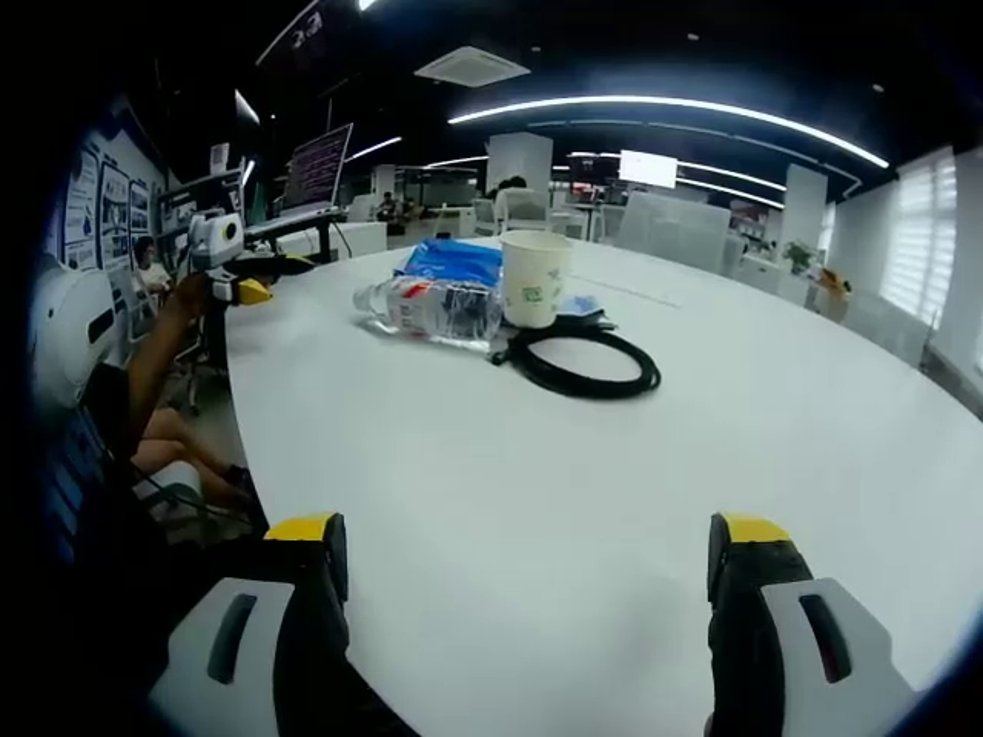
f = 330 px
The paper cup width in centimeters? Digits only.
5.7
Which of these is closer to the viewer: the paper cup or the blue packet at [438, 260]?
paper cup
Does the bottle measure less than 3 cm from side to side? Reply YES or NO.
NO.
